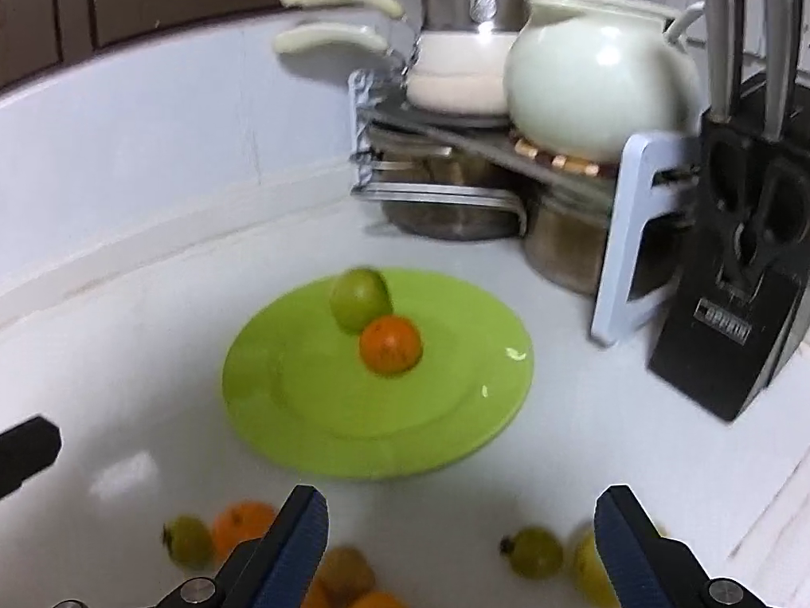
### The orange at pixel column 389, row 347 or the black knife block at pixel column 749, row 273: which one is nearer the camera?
The black knife block

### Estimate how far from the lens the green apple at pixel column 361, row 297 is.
Around 35.7 centimetres

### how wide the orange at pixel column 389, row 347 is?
Around 4.4 centimetres

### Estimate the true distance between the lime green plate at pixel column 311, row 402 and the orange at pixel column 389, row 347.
Around 6.6 centimetres

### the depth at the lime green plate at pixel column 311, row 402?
Around 32.3 centimetres

